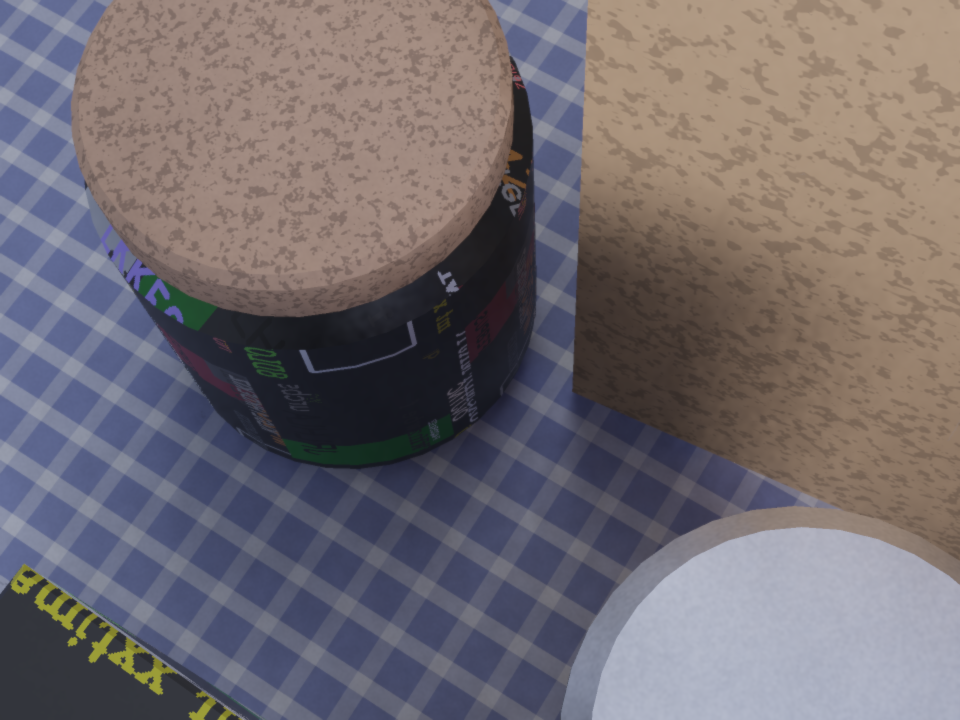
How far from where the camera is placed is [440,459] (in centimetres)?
31.9

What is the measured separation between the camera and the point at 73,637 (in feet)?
0.481

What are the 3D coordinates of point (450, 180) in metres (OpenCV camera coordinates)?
(-0.005, -0.030, 0.234)

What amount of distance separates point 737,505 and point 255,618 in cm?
11.1

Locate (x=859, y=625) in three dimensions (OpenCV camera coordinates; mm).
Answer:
(49, 34, 180)

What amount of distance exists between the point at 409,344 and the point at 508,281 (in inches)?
1.07

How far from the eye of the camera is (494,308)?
27.2 centimetres

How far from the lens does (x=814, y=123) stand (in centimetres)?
18.4

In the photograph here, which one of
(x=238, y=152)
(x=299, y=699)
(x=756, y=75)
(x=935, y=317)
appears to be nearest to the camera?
(x=756, y=75)

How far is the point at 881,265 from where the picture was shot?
0.209m

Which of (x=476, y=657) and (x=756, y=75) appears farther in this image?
(x=476, y=657)

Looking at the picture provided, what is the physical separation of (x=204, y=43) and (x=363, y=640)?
0.438 ft

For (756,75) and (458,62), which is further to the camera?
(458,62)

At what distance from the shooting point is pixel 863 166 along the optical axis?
0.188 m

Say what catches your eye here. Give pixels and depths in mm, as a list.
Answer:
- jar (319, 210): 233 mm

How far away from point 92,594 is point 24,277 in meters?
0.083

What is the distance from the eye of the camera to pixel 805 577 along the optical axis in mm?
183

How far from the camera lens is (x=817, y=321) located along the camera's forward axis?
0.769 ft
